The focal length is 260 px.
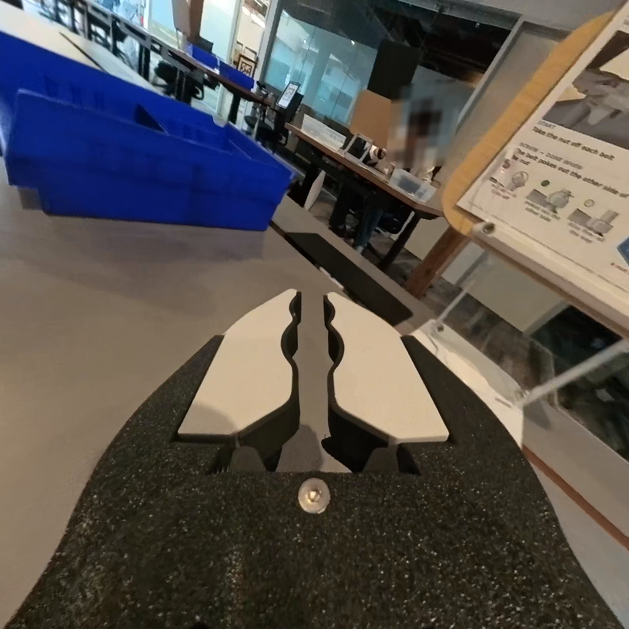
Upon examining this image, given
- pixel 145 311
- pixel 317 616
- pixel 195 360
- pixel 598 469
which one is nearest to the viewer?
pixel 317 616

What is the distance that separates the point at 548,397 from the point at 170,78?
5.40 m

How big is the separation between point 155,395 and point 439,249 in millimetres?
2529

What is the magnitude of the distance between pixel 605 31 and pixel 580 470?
18.15 inches

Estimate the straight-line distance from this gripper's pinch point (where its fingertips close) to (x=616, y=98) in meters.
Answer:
0.36

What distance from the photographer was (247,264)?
34.3cm

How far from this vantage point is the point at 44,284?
7.84 inches

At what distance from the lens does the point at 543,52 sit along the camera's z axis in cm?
260.6

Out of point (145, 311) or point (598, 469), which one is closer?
point (145, 311)

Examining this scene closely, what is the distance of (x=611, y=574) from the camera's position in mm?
221

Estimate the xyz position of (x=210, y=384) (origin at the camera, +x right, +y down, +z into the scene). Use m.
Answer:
(-0.030, 0.020, 0.075)

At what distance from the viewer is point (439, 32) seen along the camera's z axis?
3.11 metres

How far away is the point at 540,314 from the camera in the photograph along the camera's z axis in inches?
119.02

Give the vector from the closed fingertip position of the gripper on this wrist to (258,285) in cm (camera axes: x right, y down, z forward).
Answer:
(-6.7, -2.5, 17.5)

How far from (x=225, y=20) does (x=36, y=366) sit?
720.2cm

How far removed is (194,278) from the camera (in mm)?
278

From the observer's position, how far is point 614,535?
257 mm

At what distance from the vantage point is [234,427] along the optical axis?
64 millimetres

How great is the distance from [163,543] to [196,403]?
31 mm

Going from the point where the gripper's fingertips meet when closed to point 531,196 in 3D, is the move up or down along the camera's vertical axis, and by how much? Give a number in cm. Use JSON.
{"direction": "up", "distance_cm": 11.4}

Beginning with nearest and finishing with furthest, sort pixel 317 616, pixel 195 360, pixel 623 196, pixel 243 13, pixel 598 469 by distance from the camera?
pixel 317 616 → pixel 195 360 → pixel 623 196 → pixel 598 469 → pixel 243 13

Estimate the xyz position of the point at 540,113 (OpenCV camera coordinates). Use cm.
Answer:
(23.6, -21.0, 27.6)

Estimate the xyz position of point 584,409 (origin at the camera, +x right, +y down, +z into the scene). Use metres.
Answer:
(2.234, 0.787, 2.182)

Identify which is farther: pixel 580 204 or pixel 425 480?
pixel 580 204

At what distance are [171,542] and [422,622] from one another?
39mm

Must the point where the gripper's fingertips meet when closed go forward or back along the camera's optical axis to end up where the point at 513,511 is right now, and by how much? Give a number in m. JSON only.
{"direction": "back", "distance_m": 0.093}

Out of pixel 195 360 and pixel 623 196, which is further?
pixel 623 196
